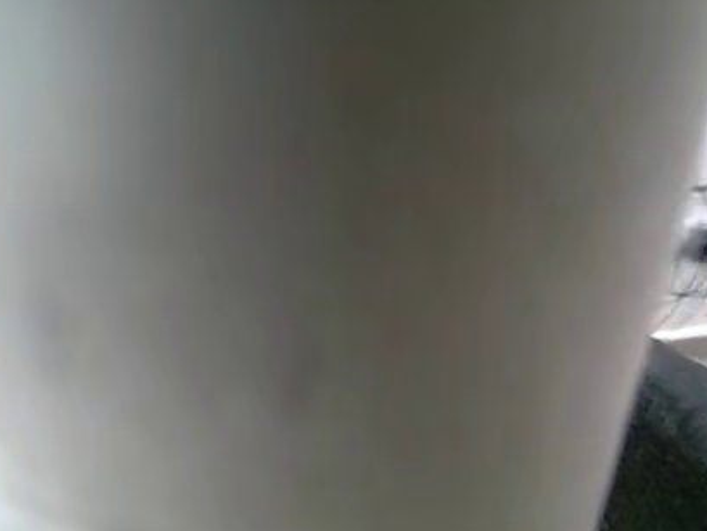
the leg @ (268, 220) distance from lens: 0.039 metres
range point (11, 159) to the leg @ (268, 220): 0.017 metres
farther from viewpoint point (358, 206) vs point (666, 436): point (666, 436)
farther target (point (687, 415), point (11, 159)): point (687, 415)
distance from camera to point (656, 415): 0.067 metres
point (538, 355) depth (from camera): 0.054 metres
